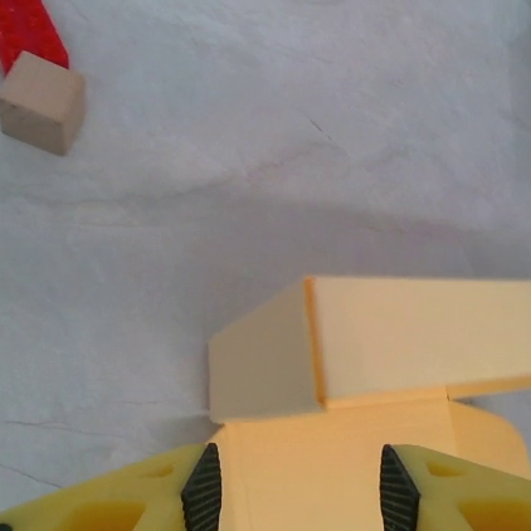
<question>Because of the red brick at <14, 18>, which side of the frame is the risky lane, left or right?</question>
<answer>Left.</answer>
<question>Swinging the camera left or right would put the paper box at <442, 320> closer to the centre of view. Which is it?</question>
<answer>Right.</answer>
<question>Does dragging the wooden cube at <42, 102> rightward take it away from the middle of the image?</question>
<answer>No.</answer>
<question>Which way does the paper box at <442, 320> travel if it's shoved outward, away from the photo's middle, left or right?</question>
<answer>Right.</answer>
